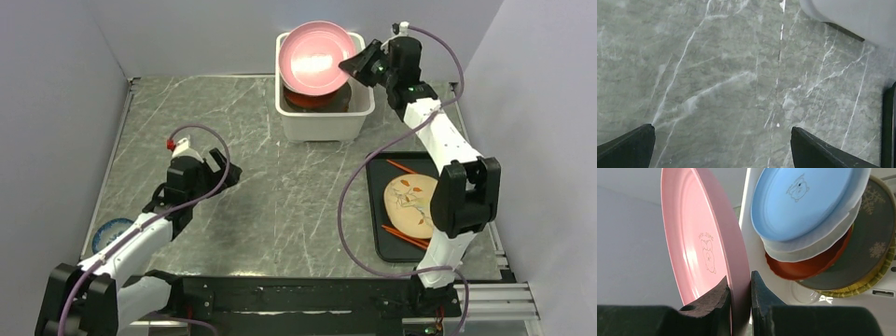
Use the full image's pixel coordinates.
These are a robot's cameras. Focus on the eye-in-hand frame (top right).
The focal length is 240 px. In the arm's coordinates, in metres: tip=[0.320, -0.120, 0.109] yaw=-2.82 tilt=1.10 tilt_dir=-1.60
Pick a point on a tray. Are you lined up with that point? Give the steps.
Tray: pixel (891, 120)
Where the gripper would land if lowered straight down: (670, 130)
Error right in the image ≈ 0.399 m
Error up in the image ≈ 0.020 m
Image right, in the arm's axes = (cos(yaw), sin(yaw)) = (cos(-2.82), sin(-2.82)) = (-0.949, -0.316)
Image up, in the arm's axes = (-sin(yaw), cos(yaw)) = (0.316, -0.949)
Move = error right · image right + error up · image up = 0.399 · (-0.949, -0.316) + 0.020 · (0.316, -0.949) = (-0.372, -0.145) m
New position = tip + move = (0.320, -0.120) + (-0.372, -0.145) = (-0.052, -0.265) m
Distance to move = √((-0.372)² + (-0.145)²) = 0.399 m
Lined up (within 0.02 m)? 0.399 ≥ 0.02, so no
